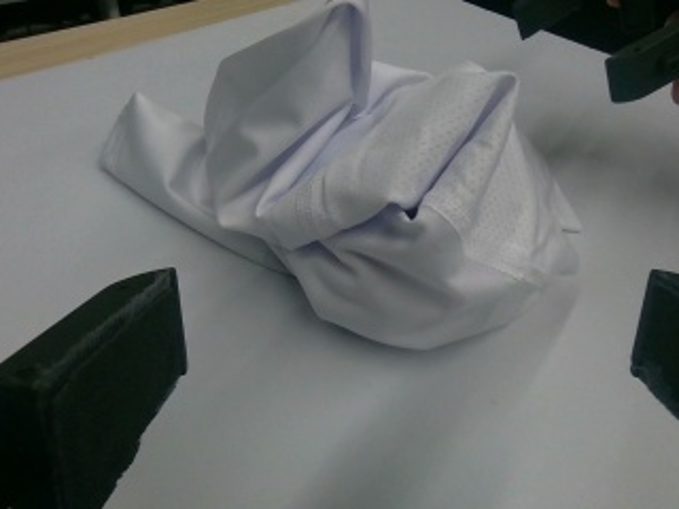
Say the depth of the surface at (215, 54).

around 34.8 cm

Say the depth of the surface at (489, 393).

around 17.7 cm

Say the depth of the surface at (215, 244).

around 21.2 cm

Say the depth of the surface at (518, 259).

around 15.7 cm

